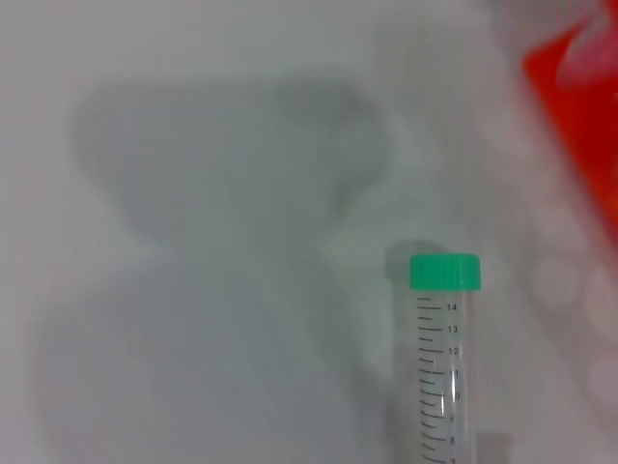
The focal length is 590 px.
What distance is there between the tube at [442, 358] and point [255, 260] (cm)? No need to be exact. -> 7 cm.
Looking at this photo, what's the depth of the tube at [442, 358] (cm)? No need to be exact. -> 18 cm.
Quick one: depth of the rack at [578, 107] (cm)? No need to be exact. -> 20 cm.
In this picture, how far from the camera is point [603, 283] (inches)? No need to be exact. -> 8 in.
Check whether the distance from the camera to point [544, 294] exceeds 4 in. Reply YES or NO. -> YES.
